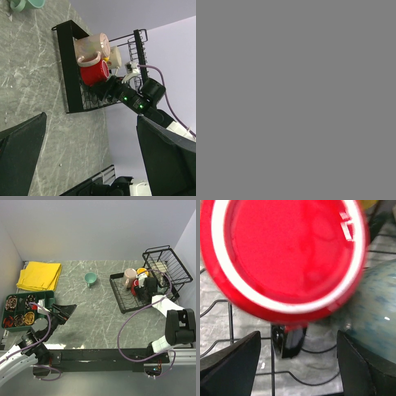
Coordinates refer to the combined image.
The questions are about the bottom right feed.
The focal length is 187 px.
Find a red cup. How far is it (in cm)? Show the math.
Location: (284, 252)
Opposite edges: (205, 265), (363, 265)
Size in the image = 363 - 205 = 158 px
Real size: about 7.3 cm
Distance = focal length * real size / size in the image = 187 * 7.3 / 158 = 8.6 cm
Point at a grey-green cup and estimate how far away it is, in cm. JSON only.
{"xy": [395, 314], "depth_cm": 11.5}
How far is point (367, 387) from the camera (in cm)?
7.5
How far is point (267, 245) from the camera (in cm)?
8.2
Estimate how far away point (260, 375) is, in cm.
20.3
